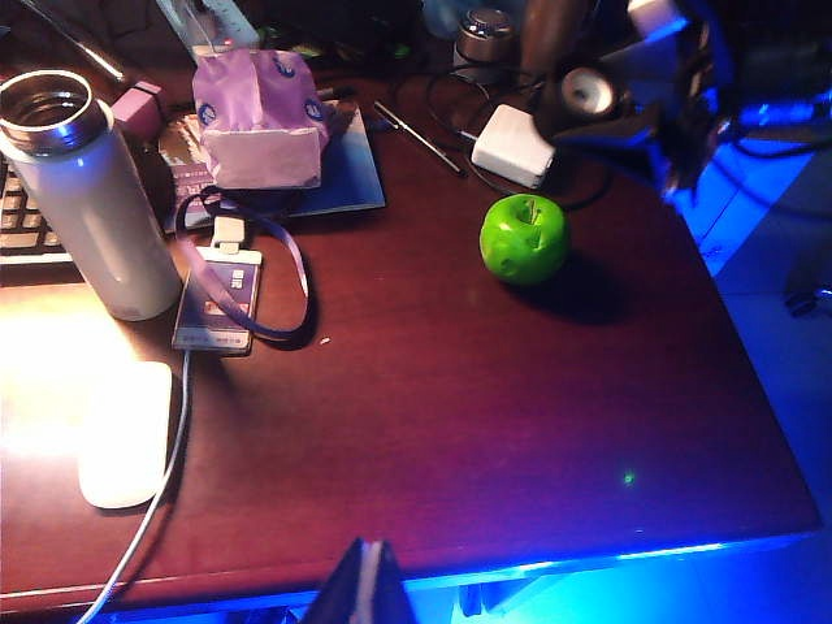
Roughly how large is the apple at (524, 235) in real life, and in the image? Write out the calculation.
True size ≈ 8.1 cm
Edge pixels: (524, 194), (524, 285)
Size in the image = 285 − 194 = 91 px
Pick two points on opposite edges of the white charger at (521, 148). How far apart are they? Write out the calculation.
True size ≈ 7.9 cm
Edge pixels: (484, 130), (550, 163)
Size in the image = √((550 − 484)² + (163 − 130)²) = 74 px
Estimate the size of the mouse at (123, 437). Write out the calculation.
True size ≈ 11.0 cm
Edge pixels: (119, 507), (128, 364)
Size in the image = √((128 − 119)² + (507 − 364)²) = 143 px
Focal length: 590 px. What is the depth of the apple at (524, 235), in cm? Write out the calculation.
Depth = focal length × true size / size in the image = 590 × 8.1 / 91 = 52.5 cm
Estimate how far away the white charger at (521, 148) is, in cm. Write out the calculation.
Depth = focal length × true size / size in the image = 590 × 7.9 / 74 = 63.0 cm
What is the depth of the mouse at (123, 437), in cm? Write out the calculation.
Depth = focal length × true size / size in the image = 590 × 11.0 / 143 = 45.4 cm
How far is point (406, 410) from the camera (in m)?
0.48
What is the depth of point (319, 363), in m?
0.50
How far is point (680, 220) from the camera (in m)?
0.62
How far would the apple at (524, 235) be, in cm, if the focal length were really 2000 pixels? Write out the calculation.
Depth = focal length × true size / size in the image = 2000 × 8.1 / 91 = 178.0 cm
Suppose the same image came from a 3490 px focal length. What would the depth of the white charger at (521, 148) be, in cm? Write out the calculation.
Depth = focal length × true size / size in the image = 3490 × 7.9 / 74 = 372.6 cm
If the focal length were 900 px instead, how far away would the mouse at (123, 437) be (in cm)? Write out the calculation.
Depth = focal length × true size / size in the image = 900 × 11.0 / 143 = 69.2 cm
